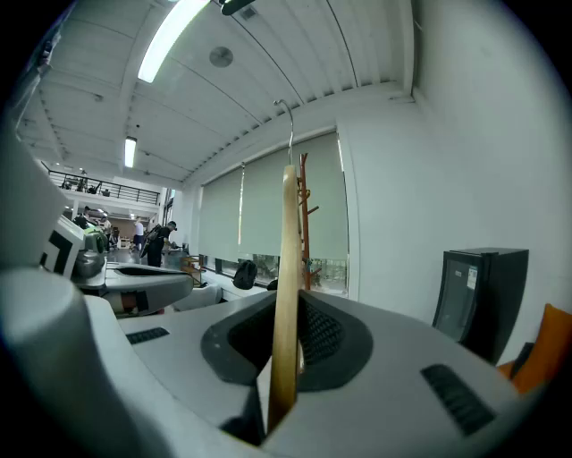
Q1. What's the depth to the spot at x=221, y=194 (feet)?
A1. 8.9

Q2. Tell me the distance between the camera and the spot at x=180, y=204. Answer in feet.
A2. 12.3

Q3. Which is at a greater distance from the camera, the spot at x=197, y=255 or the spot at x=343, y=173?
A3. spot at x=197, y=255

Q4. Which has the larger depth value, the spot at x=208, y=276 or the spot at x=245, y=136?
A4. spot at x=208, y=276

Q5. Depth reading at the spot at x=277, y=122 (feet)?
A5. 5.6

